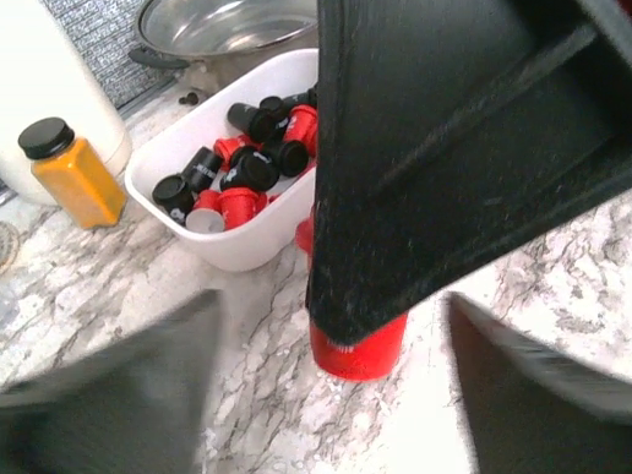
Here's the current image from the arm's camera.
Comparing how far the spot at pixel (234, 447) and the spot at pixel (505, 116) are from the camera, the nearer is the spot at pixel (505, 116).
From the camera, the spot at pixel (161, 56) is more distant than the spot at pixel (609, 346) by 20.1 cm.
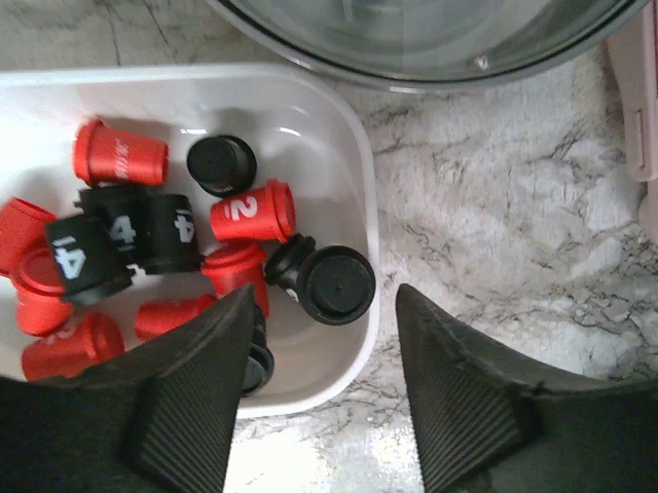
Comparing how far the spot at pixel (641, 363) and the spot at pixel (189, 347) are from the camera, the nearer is the spot at pixel (189, 347).
